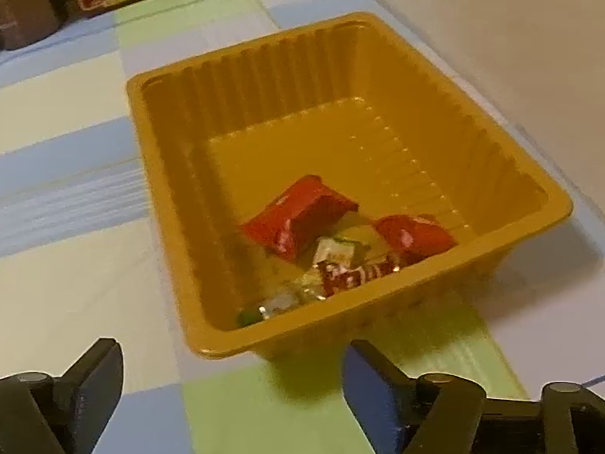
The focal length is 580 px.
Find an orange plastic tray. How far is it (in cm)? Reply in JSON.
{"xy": [339, 101], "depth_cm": 48.0}
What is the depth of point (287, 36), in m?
0.453
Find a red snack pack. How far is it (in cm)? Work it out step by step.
Location: (309, 205)
Opposite edges: (262, 245), (332, 190)
Span in the image = √((332 - 262)² + (245 - 190)²) = 89 px
Real span ≈ 5.5 cm
Distance from the camera = focal length × real span / span in the image = 580 × 5.5 / 89 = 35.8 cm
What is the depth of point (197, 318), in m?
0.270
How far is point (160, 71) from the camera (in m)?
0.444
